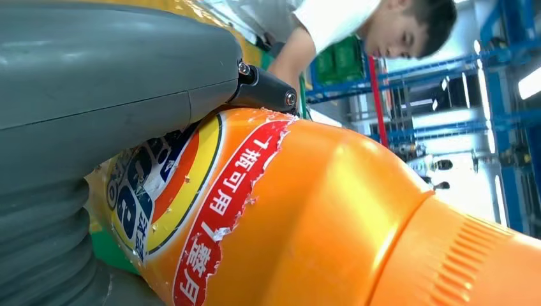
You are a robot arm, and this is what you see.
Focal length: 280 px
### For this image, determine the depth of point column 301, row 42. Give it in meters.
0.616 m.

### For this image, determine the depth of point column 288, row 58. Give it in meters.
0.614 m.

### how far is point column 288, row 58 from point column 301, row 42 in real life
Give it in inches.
Looks like 1.9 in.

